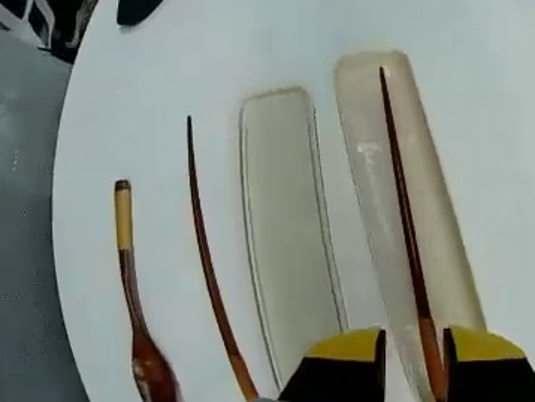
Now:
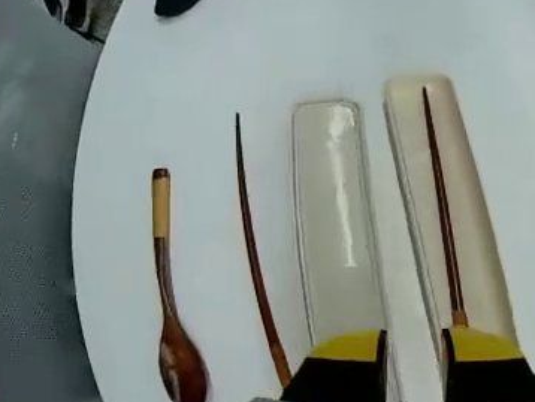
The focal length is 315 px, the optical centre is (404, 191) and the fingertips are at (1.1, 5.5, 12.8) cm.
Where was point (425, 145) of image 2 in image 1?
[381, 131]
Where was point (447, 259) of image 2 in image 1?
[409, 253]
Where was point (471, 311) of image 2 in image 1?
[435, 307]
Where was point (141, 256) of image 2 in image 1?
[110, 269]
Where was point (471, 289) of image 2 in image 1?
[435, 283]
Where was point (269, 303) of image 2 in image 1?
[225, 312]
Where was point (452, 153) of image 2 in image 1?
[410, 137]
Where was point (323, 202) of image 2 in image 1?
[274, 200]
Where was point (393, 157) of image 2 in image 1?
[345, 145]
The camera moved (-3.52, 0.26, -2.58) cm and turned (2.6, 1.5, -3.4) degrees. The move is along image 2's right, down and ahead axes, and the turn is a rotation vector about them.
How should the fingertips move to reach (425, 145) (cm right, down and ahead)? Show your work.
In image 1: (381, 131)
Lens distortion: small
Corrected for the turn = (381, 131) rotated by (-2.6, -1.5, 3.4) degrees = (376, 144)
Disparity in x = 376 - 425 = -49 px
Pixels from centre = 376 - 404 = -28 px
Depth = (focal length * move right - pixels from centre * move ahead) / disparity = (315 * (-3.52) - (-28) * (-2.58)) / (-49) = (-1108.8 - 72.24) / (-49) = -1181.04 / (-49) = 24.1 cm
Right of the camera = (x - centre x) * depth / focal length = (425 - 404) * 24.1 / 315 = 1.6 cm
Down from the camera = (y - centre y) * depth / focal length = (145 - 191) * 24.1 / 315 = -3.5 cm
From the fingertips = (right, down, depth) - fingertips = (1.6, -3.5, 24.1) - (1.1, 5.5, 12.8) = (0.5, -9.0, 11.3) cm
If I closed now, would that point be between the fingertips? no
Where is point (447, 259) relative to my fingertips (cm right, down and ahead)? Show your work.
In image 1: (409, 253)
Lens distortion: small
Corrected for the turn = (409, 253) rotated by (-2.6, -1.5, 3.4) degrees = (397, 268)
Disparity in x = 397 - 447 = -50 px
Pixels from centre = 397 - 404 = -7 px
Depth = (focal length * move right - pixels from centre * move ahead) / disparity = (315 * (-3.52) - (-7) * (-2.58)) / (-50) = (-1108.8 - 18.06) / (-50) = -1126.86 / (-50) = 22.5 cm
Right of the camera = (x - centre x) * depth / focal length = (447 - 404) * 22.5 / 315 = 3.1 cm
Down from the camera = (y - centre y) * depth / focal length = (259 - 191) * 22.5 / 315 = 4.9 cm
From the fingertips = (right, down, depth) - fingertips = (3.1, 4.9, 22.5) - (1.1, 5.5, 12.8) = (2.0, -0.6, 9.7) cm
If I closed now, would that point be between the fingertips? no
